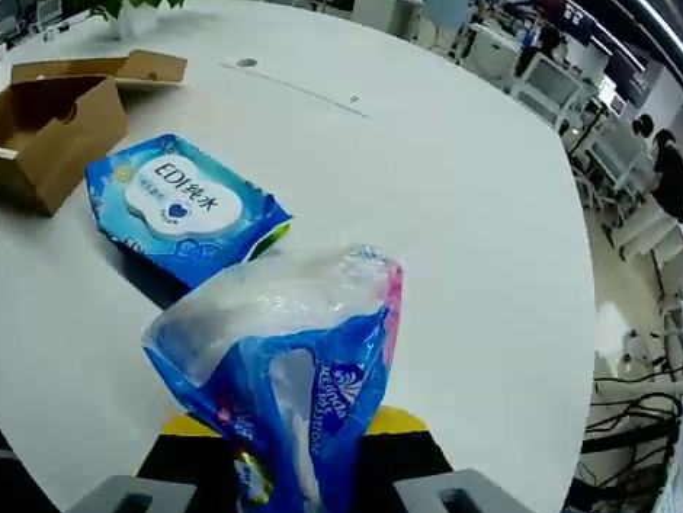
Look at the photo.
Input: Find the depth of the crumpled blue plastic pack at x=278, y=387. (in m) Answer in a sentence.
Output: Its depth is about 0.070 m.
Input: Find the depth of the flat blue wipes packet at x=183, y=207. (in m) Answer in a sentence.
Output: Its depth is about 0.208 m.
Input: Find the depth of the white table at x=436, y=207. (in m) Answer in a sentence.
Output: Its depth is about 0.343 m.
Input: Find the depth of the spot at pixel x=292, y=42. (in m) Answer in a sentence.
Output: Its depth is about 0.554 m.
Input: Find the depth of the spot at pixel x=535, y=130. (in m) Answer in a sentence.
Output: Its depth is about 0.648 m.
Input: Find the depth of the spot at pixel x=455, y=44. (in m) Answer in a sentence.
Output: Its depth is about 2.117 m.
